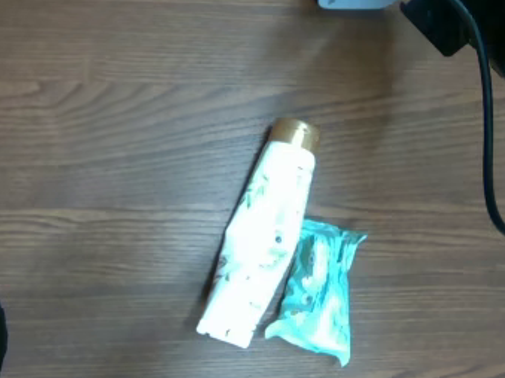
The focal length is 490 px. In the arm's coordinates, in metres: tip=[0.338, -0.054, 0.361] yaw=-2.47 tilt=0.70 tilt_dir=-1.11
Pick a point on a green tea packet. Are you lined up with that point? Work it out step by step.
Green tea packet: pixel (310, 325)
Where the gripper would land if lowered vertically: (180, 271)
Error right in the picture: about 0.113 m
Error up in the picture: about -0.044 m
Picture right, in the arm's axes = (cos(yaw), sin(yaw)) = (cos(-2.47), sin(-2.47)) = (-0.783, -0.622)
Picture up, in the arm's axes = (-sin(yaw), cos(yaw)) = (0.622, -0.783)
Move = error right * picture right + error up * picture up = 0.113 * (-0.783, -0.622) + (-0.044) * (0.622, -0.783) = (-0.116, -0.036) m
Target = tip + move = (0.338, -0.054) + (-0.116, -0.036) = (0.222, -0.090) m
Distance to move = sqrt((-0.116)^2 + (-0.036)^2) = 0.121 m
Lined up (within 0.02 m)? 0.121 >= 0.02, so no
